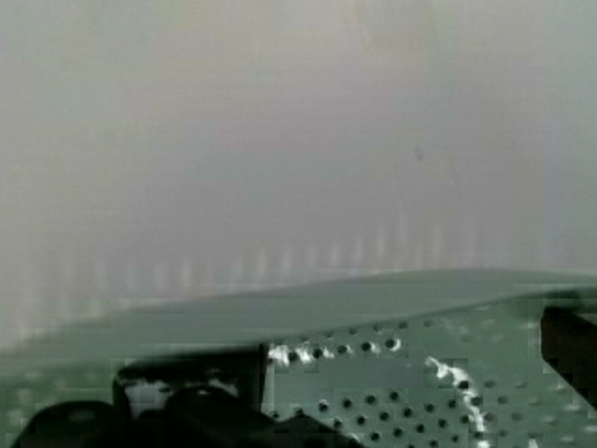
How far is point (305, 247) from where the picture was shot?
0.810 ft

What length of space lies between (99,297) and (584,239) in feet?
0.712

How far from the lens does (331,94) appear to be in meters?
0.249

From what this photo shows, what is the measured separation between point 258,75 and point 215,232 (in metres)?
0.069

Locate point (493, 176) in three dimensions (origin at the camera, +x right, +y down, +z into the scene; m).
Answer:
(0.088, -0.022, 0.262)

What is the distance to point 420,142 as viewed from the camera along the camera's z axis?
256 mm

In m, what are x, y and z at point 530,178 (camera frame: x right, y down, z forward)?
(0.106, -0.021, 0.265)

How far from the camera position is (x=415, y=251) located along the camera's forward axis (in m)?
0.256

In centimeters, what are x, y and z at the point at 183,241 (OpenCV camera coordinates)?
(-4.8, 0.7, 23.8)

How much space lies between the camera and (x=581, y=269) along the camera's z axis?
0.881ft

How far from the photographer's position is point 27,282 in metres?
0.228

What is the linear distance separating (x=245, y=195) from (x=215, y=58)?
0.059m

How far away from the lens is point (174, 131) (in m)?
0.238

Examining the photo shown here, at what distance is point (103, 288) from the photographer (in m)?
0.232

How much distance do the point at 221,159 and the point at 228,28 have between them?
5.6 centimetres

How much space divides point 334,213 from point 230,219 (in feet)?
0.148

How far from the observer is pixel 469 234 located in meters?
0.260
